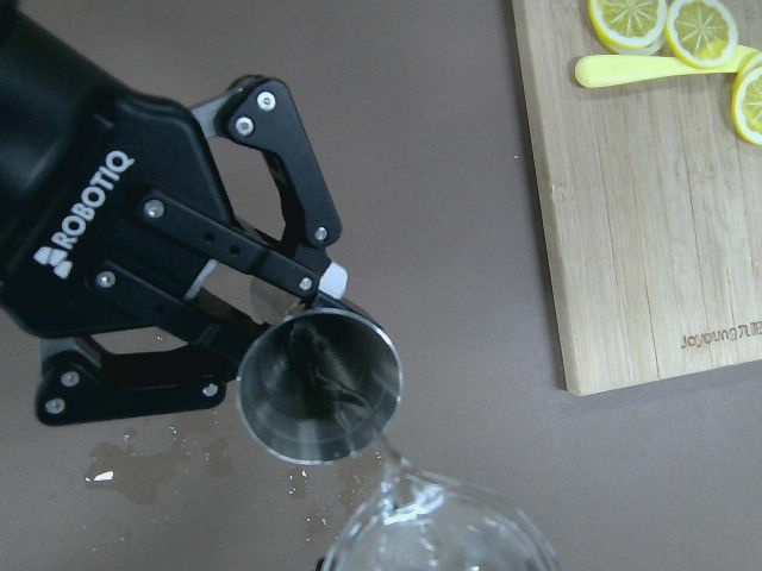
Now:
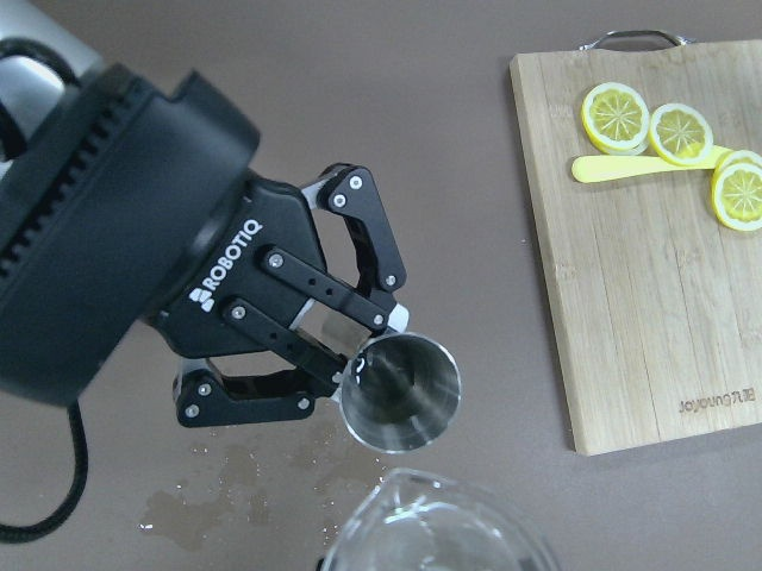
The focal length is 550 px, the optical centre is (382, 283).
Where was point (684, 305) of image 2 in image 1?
[693, 230]
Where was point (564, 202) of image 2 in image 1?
[565, 111]
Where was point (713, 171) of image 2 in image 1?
[735, 76]
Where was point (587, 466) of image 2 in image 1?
[579, 406]
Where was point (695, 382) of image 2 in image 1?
[701, 315]
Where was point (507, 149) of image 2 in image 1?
[500, 47]
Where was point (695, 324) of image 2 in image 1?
[704, 251]
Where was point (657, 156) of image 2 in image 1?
[673, 56]
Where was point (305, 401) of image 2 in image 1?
moved
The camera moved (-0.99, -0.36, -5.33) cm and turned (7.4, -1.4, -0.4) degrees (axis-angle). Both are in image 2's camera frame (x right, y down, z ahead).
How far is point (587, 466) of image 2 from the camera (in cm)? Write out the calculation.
Match in image 1: (579, 406)
Lens distortion: small
Without the rotation = (579, 406) rotated by (-7.4, 1.4, 0.4) degrees = (601, 486)
Parallax in y = 486 - 466 = 20 px
Pixels from centre = 486 - 283 = 203 px
Depth = (focal length * move down - pixels from centre * move ahead) / parallax = (550 * (-0.36) - 203 * (-5.33)) / 20 = (-198 - (-1081.99)) / 20 = 883.99 / 20 = 44.2 cm
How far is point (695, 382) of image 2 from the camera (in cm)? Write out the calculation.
Match in image 1: (701, 315)
Lens distortion: small
Without the rotation = (701, 315) rotated by (-7.4, 1.4, 0.4) degrees = (724, 391)
Parallax in x = 724 - 695 = 29 px
Pixels from centre = 724 - 382 = 342 px
Depth = (focal length * move right - pixels from centre * move ahead) / parallax = (550 * (-0.99) - 342 * (-5.33)) / 29 = (-544.5 - (-1822.86)) / 29 = 1278.36 / 29 = 44.1 cm
